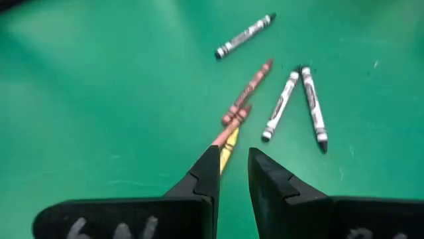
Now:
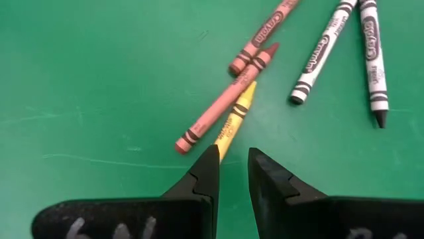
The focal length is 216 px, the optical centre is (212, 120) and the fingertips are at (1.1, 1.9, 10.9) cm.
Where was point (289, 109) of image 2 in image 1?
[261, 144]
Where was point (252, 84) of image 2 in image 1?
[236, 130]
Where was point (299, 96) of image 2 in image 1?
[267, 135]
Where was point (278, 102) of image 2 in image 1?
[253, 141]
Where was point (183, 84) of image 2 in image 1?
[193, 133]
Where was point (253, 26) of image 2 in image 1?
[234, 95]
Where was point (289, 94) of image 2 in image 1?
[261, 135]
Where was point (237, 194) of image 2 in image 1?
[230, 204]
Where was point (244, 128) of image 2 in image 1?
[231, 159]
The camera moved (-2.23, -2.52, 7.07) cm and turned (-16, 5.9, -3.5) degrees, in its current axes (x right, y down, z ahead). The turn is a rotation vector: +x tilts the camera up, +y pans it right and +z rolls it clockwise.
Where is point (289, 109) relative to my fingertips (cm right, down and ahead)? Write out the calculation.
Match in image 1: (261, 144)
Lens distortion: small
Without the rotation = (261, 144) rotated by (16, -5.9, 3.5) degrees = (238, 86)
Parallax in x = 238 − 289 = -51 px
Pixels from centre = 238 − 212 = 26 px
Depth = (focal length × move right − pixels from centre × move ahead) ÷ parallax = (216 × (-2.23) − 26 × 7.07) ÷ (-51) = (-481.68 − 183.82) ÷ (-51) = -665.5 ÷ (-51) = 13.0 cm
Right of the camera = (x − centre x) × depth ÷ focal length = (289 − 212) × 13.0 ÷ 216 = 4.6 cm
Down from the camera = (y − centre y) × depth ÷ focal length = (109 − 120) × 13.0 ÷ 216 = -0.7 cm
From the fingertips = (right, down, depth) − fingertips = (4.6, -0.7, 13.0) − (1.1, 1.9, 10.9) = (3.5, -2.6, 2.1) cm
Between the fingers? no
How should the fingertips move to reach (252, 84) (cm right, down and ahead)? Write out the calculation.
Match in image 1: (236, 130)
Lens distortion: small
Without the rotation = (236, 130) rotated by (16, -5.9, 3.5) degrees = (215, 70)
Parallax in x = 215 − 252 = -37 px
Pixels from centre = 215 − 212 = 3 px
Depth = (focal length × move right − pixels from centre × move ahead) ÷ parallax = (216 × (-2.23) − 3 × 7.07) ÷ (-37) = (-481.68 − 21.21) ÷ (-37) = -502.89 ÷ (-37) = 13.6 cm
Right of the camera = (x − centre x) × depth ÷ focal length = (252 − 212) × 13.6 ÷ 216 = 2.5 cm
Down from the camera = (y − centre y) × depth ÷ focal length = (84 − 120) × 13.6 ÷ 216 = -2.3 cm
From the fingertips = (right, down, depth) − fingertips = (2.5, -2.3, 13.6) − (1.1, 1.9, 10.9) = (1.4, -4.2, 2.7) cm
Between the fingers? no
